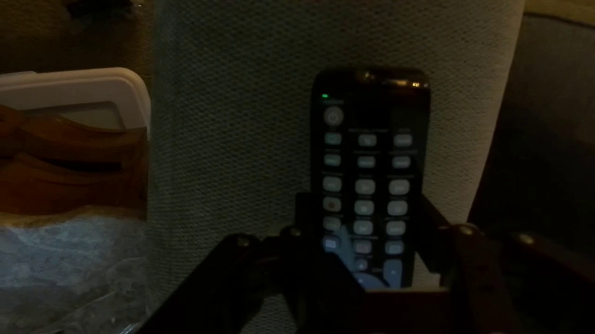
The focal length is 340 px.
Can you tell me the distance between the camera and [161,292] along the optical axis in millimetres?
243

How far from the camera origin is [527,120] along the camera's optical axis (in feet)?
1.369

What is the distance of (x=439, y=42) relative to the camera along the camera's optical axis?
0.585 ft

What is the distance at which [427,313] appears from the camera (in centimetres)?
8.7

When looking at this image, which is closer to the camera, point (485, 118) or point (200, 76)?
point (200, 76)

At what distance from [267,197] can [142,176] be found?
0.294 m

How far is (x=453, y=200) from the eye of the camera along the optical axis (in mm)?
234

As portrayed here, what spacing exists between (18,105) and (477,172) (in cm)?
72.0

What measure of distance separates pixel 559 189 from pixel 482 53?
1.007 feet

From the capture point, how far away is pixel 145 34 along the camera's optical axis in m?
0.745

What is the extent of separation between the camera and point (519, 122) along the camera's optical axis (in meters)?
0.416

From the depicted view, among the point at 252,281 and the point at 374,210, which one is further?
the point at 374,210

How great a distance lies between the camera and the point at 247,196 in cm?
19.5

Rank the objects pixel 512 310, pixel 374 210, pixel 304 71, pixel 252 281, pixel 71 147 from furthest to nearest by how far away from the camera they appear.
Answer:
pixel 71 147 → pixel 304 71 → pixel 374 210 → pixel 252 281 → pixel 512 310

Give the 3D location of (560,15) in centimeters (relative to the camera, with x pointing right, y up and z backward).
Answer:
(31.5, 18.5, -41.1)

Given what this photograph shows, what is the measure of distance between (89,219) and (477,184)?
334 millimetres

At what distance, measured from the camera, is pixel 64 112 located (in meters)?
0.628

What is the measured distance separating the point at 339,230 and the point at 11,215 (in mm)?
315

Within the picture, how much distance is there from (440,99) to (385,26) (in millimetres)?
55

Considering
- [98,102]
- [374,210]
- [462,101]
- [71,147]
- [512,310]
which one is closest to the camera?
[512,310]

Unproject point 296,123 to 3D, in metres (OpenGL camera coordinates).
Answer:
(-0.001, 0.024, -0.179)

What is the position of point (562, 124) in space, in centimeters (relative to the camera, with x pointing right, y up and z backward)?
(32.5, 5.5, -42.1)

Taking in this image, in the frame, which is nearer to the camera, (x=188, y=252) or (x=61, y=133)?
(x=188, y=252)
